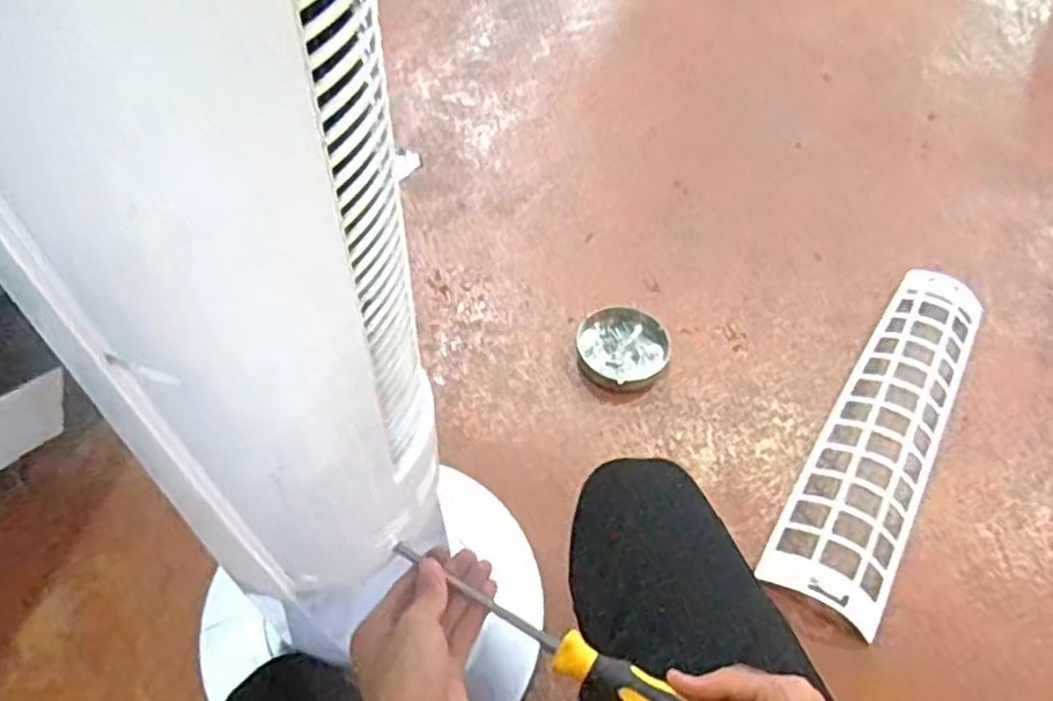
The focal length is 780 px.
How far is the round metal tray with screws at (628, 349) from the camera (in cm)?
103.2
